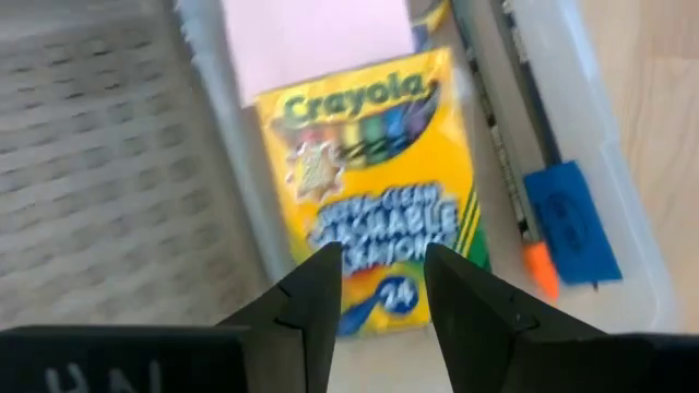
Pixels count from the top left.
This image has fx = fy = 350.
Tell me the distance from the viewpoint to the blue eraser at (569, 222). around 14.7cm
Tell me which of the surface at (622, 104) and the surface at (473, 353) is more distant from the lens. the surface at (622, 104)
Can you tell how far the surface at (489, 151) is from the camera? around 15.8cm
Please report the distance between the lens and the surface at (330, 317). around 7.9cm
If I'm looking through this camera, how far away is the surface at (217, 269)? around 17.2cm
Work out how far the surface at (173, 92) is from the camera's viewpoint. around 17.5cm
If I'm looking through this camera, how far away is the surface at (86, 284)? around 18.3cm
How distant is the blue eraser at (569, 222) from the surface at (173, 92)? around 19.3cm
